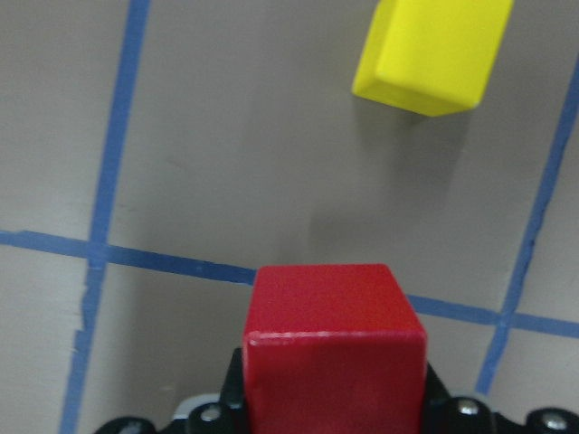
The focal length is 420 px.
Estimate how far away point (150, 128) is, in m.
0.221
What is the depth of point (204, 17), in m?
0.215
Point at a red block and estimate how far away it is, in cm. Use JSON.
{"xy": [335, 336], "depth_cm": 11.1}
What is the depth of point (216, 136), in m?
0.224
